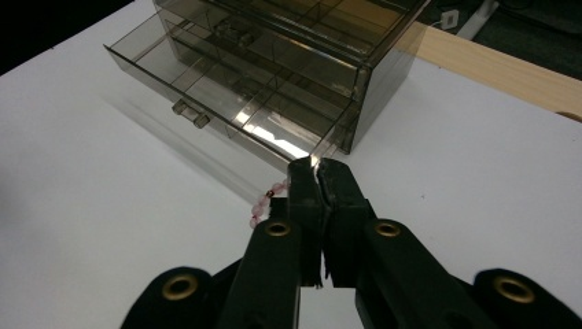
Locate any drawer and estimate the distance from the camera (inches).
(227, 88), 12.9 inches
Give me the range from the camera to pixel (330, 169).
3.8 inches.
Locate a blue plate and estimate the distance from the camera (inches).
The camera can't see the blue plate from here.
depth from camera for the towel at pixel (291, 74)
This photo doesn't show any towel.
